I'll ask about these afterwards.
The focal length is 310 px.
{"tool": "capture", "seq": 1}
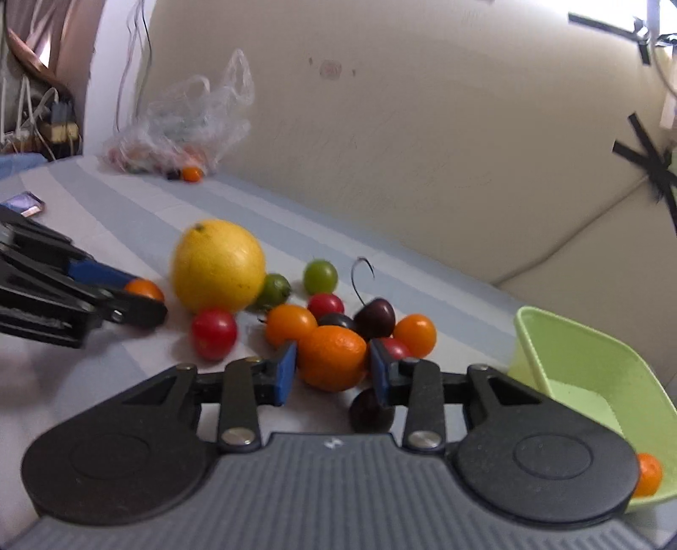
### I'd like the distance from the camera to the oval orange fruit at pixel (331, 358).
It's about 5.5 inches away.

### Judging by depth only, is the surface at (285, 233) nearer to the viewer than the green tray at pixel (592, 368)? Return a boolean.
false

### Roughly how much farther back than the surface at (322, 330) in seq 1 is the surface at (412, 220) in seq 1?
Approximately 11.3 inches.

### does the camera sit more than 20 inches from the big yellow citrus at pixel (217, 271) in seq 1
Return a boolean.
false

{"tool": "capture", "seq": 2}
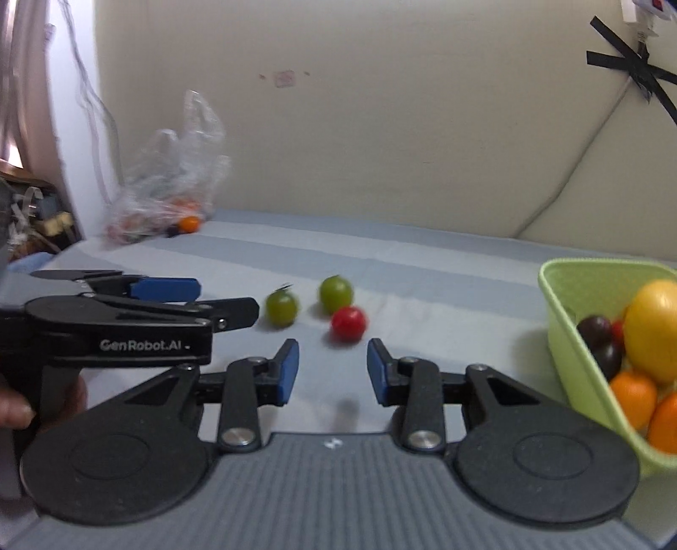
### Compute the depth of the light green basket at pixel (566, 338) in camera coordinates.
Maybe 5.2 inches.

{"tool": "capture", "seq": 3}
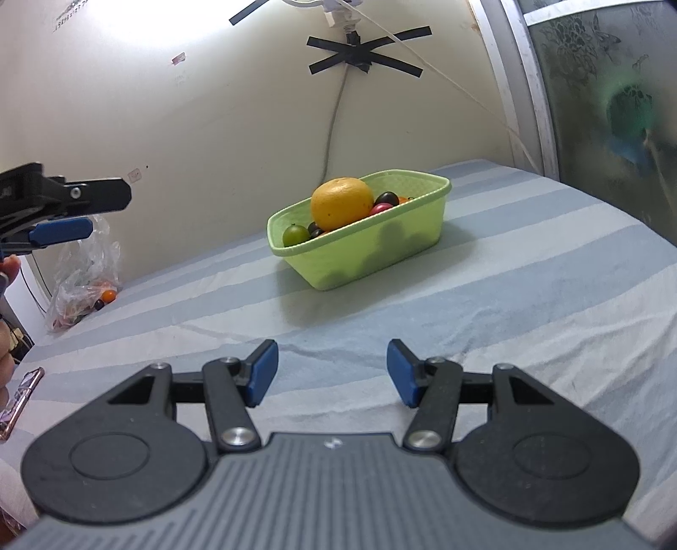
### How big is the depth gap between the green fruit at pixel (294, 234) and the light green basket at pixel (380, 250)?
2.0 inches farther.

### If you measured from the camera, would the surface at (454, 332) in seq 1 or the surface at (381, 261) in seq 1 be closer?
The surface at (454, 332) in seq 1 is nearer.

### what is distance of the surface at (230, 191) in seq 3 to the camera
Somewhere near 22.7 inches.

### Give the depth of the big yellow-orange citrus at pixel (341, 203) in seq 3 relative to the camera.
Approximately 11.5 inches.

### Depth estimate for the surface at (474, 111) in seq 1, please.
Around 13.3 inches.

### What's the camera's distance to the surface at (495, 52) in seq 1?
11.5 inches.

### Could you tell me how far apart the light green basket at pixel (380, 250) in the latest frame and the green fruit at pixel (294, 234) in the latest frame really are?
approx 3.7 inches

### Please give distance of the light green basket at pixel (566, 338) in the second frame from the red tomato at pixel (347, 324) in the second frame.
Roughly 5.5 inches in a straight line.

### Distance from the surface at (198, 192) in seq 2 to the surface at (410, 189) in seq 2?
Around 13.2 inches, point to point.

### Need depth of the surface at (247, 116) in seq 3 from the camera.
Somewhere near 20.1 inches.

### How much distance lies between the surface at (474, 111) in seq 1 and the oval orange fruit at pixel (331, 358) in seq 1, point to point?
It comes to 14.4 inches.

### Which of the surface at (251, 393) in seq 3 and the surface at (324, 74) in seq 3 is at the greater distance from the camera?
It's the surface at (324, 74) in seq 3.

